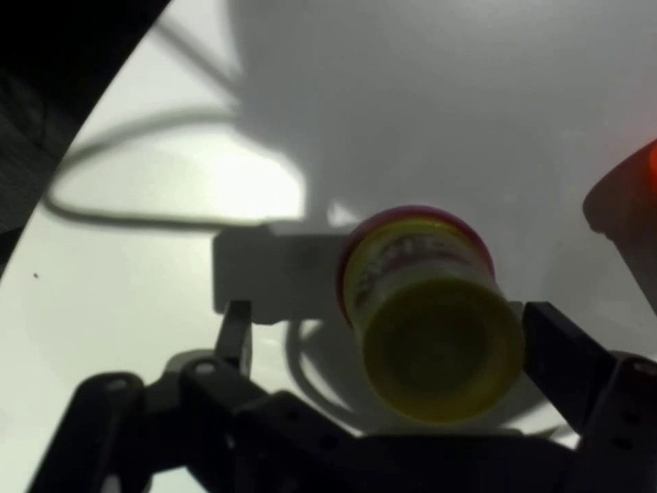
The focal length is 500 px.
Please estimate how far the spot at pixel column 89, row 454 lies from the pink-rimmed tub at column 437, row 342. Give it in millimetres. Answer: 79
Give me the range from the camera to the spot at pixel column 115, row 336. Give it in millimetres. Answer: 184
what depth is the pink-rimmed tub at column 437, row 342 at
Give it in millimetres. Answer: 124
Which object lies further away from the lens, the spot at pixel column 328, row 170 or the spot at pixel column 291, row 401? Answer: spot at pixel column 328, row 170
